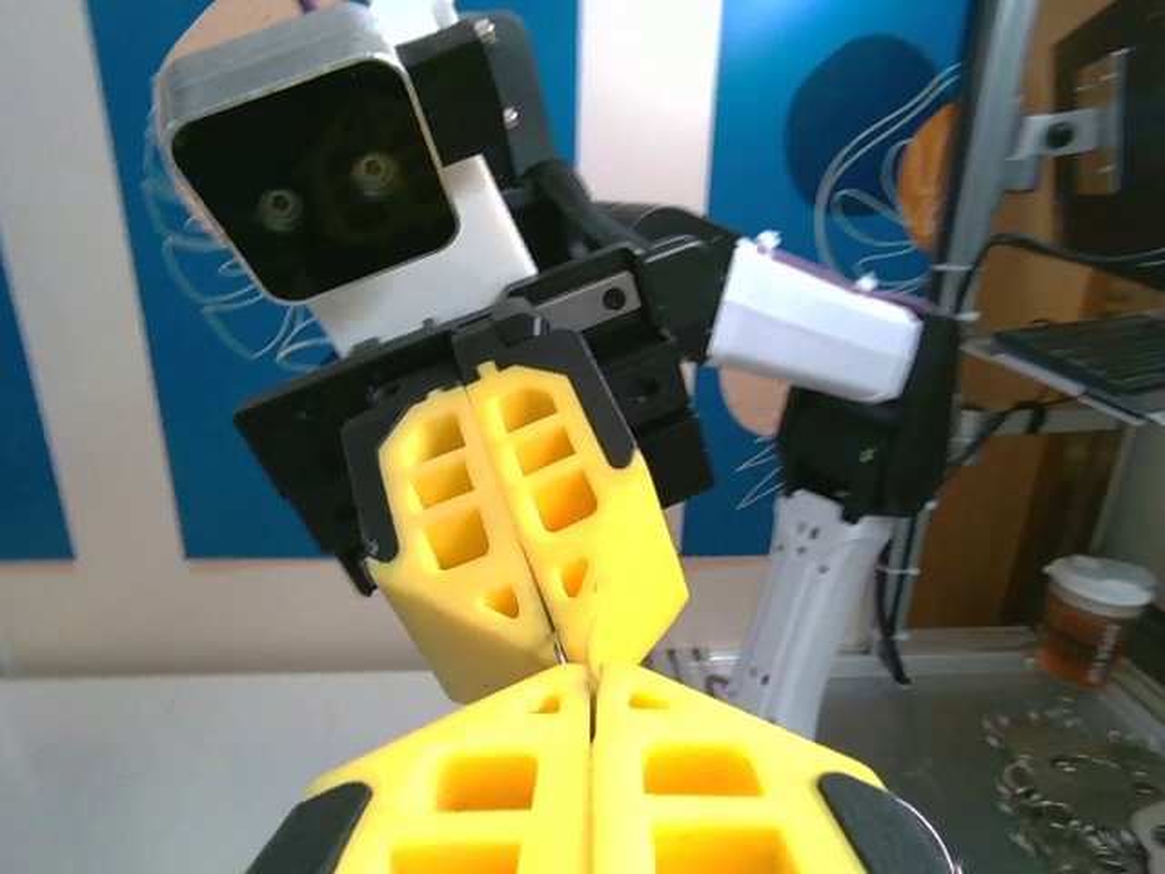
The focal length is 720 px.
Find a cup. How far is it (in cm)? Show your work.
Pixel: (1098, 599)
Endpoints: (1084, 686), (1103, 560)
Size in pixels = √((1103 - 1084)² + (686 - 560)²) = 127 px
True size ≈ 14.6 cm
Distance from the camera = focal length × true size / size in pixels = 720 × 14.6 / 127 = 82.8 cm
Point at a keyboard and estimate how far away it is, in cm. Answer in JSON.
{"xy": [1114, 354], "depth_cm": 66.6}
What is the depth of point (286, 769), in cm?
66.5
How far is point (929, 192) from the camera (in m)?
0.692
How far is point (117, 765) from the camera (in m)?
0.663
